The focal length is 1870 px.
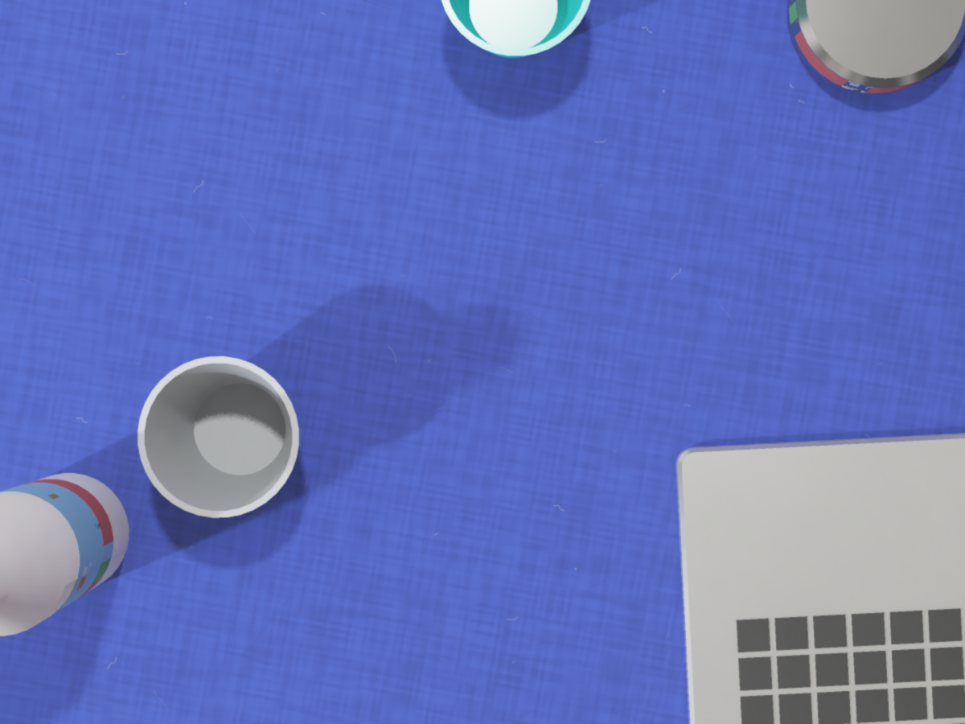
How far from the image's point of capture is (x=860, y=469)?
92.3cm

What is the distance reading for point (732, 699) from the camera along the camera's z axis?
924mm

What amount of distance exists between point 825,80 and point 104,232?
0.367 metres

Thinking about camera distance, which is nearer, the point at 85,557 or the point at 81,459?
the point at 85,557

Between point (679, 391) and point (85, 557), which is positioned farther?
point (679, 391)

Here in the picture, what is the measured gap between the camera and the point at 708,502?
0.923 metres

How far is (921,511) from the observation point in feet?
3.029

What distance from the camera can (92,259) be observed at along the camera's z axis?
0.934 m

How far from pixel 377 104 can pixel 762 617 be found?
319 mm

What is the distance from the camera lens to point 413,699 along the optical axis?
936 millimetres

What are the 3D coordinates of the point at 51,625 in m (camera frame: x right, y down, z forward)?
(-0.216, 0.132, 0.936)

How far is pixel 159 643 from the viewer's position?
0.936m

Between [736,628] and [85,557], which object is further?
[736,628]

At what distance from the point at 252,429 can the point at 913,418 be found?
33.0 centimetres

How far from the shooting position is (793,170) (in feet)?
3.061

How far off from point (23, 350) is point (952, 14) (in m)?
0.485

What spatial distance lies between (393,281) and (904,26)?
0.278 meters

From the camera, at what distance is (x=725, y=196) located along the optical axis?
93.3 cm

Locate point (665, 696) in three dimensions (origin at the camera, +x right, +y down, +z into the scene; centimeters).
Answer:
(9.2, 16.8, 93.6)

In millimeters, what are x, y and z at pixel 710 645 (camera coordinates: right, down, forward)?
(113, 140, 924)

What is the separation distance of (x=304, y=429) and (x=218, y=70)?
0.605 ft
